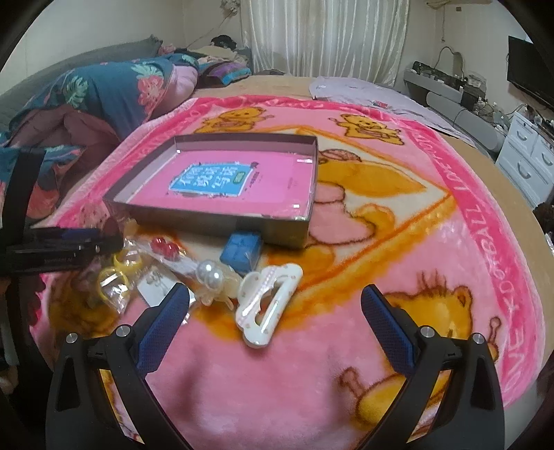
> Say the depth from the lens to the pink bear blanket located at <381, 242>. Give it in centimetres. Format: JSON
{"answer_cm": 22.7}
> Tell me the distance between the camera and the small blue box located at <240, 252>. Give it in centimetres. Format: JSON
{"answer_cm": 19.4}
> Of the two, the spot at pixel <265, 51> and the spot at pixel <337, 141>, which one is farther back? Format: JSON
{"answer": "spot at pixel <265, 51>"}
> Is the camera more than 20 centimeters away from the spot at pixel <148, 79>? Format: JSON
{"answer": true}
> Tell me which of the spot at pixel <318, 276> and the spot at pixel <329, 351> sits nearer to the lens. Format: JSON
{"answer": "spot at pixel <329, 351>"}
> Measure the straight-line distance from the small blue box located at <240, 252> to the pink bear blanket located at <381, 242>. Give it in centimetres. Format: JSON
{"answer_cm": 16.0}
